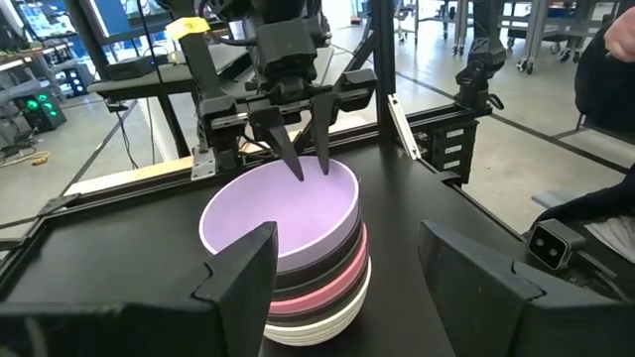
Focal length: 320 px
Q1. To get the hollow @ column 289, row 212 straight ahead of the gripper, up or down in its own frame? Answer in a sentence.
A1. For pointing at the hollow @ column 289, row 212, the required vertical shift in the gripper's own frame is down.

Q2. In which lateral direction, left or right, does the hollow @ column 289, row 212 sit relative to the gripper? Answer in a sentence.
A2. Compared with the jaws, the hollow @ column 289, row 212 is off to the left.

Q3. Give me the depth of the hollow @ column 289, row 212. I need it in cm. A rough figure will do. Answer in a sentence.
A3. Along the camera's viewing axis, the hollow @ column 289, row 212 is 36 cm out.

